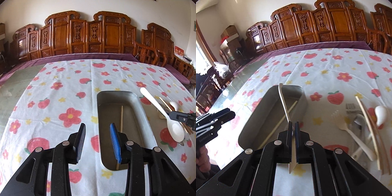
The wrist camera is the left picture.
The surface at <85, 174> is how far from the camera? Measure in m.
0.149m

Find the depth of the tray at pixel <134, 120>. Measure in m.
0.260m

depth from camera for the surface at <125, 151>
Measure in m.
0.068m

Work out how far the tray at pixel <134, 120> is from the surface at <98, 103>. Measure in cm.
12.2cm

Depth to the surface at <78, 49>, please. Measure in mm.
1129mm

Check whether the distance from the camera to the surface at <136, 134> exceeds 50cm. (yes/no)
no

